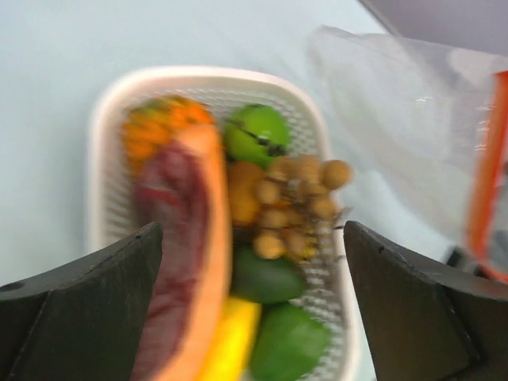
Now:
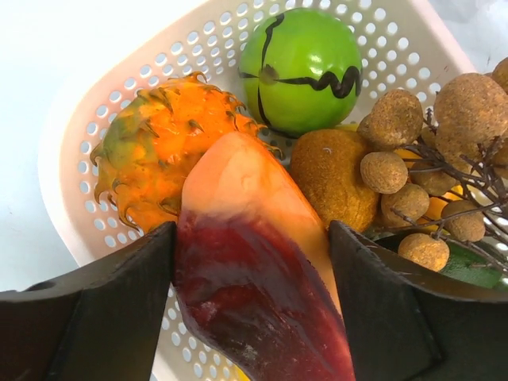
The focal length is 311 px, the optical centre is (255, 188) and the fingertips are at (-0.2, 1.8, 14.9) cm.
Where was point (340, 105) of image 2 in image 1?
[267, 159]
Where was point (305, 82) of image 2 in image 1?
[254, 137]
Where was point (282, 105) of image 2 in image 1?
[239, 142]
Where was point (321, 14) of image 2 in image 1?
[279, 114]
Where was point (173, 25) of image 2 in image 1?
[206, 78]
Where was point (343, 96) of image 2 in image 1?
[270, 155]
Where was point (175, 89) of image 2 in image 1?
[190, 103]
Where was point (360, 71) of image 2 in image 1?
[285, 149]
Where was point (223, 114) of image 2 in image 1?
[207, 125]
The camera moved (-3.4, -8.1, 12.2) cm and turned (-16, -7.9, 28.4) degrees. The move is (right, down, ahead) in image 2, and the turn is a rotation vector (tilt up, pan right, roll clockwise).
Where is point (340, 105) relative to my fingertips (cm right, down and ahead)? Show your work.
Same point in image 1: (267, 159)
Lens distortion: small
Corrected for the turn = (267, 159) rotated by (16, 7.9, -28.4) degrees = (272, 56)
Parallax in x = 272 − 340 = -68 px
Pixels from centre = 272 − 255 = 17 px
Depth = (focal length × move right − pixels from centre × move ahead) ÷ parallax = (311 × (-3.4) − 17 × 12.2) ÷ (-68) = (-1057.4 − 207.4) ÷ (-68) = -1264.8 ÷ (-68) = 18.6 cm
Right of the camera = (x − centre x) × depth ÷ focal length = (340 − 255) × 18.6 ÷ 311 = 5.1 cm
Down from the camera = (y − centre y) × depth ÷ focal length = (105 − 188) × 18.6 ÷ 311 = -5.0 cm
Offset = (right, down, depth) − fingertips = (5.1, -5.0, 18.6) − (-0.2, 1.8, 14.9) = (5.3, -6.8, 3.7) cm
If I closed now, would that point be between the fingertips? no
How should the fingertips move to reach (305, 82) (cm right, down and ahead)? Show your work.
Same point in image 1: (254, 137)
Lens distortion: small
Corrected for the turn = (254, 137) rotated by (16, 7.9, -28.4) degrees = (248, 41)
Parallax in x = 248 − 305 = -57 px
Pixels from centre = 248 − 255 = -7 px
Depth = (focal length × move right − pixels from centre × move ahead) ÷ parallax = (311 × (-3.4) − (-7) × 12.2) ÷ (-57) = (-1057.4 − (-85.4)) ÷ (-57) = -972 ÷ (-57) = 17.1 cm
Right of the camera = (x − centre x) × depth ÷ focal length = (305 − 255) × 17.1 ÷ 311 = 2.7 cm
Down from the camera = (y − centre y) × depth ÷ focal length = (82 − 188) × 17.1 ÷ 311 = -5.8 cm
Offset = (right, down, depth) − fingertips = (2.7, -5.8, 17.1) − (-0.2, 1.8, 14.9) = (2.9, -7.6, 2.2) cm
If I closed now, would that point be between the fingertips? no
